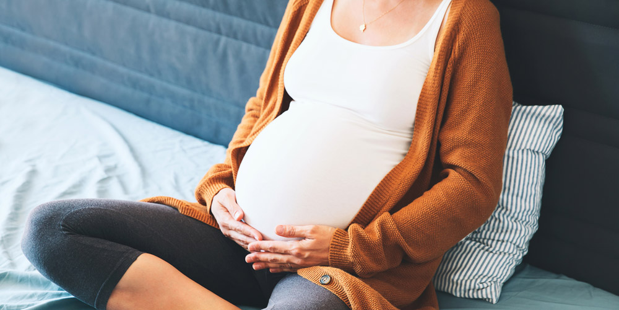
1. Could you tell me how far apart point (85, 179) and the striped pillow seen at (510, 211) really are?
Straight line: 0.91 m.
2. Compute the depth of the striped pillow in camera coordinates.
Roughly 1.45 m from the viewpoint.
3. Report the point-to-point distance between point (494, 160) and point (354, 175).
They're about 0.24 m apart.
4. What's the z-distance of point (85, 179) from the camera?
1.68 m, roughly.
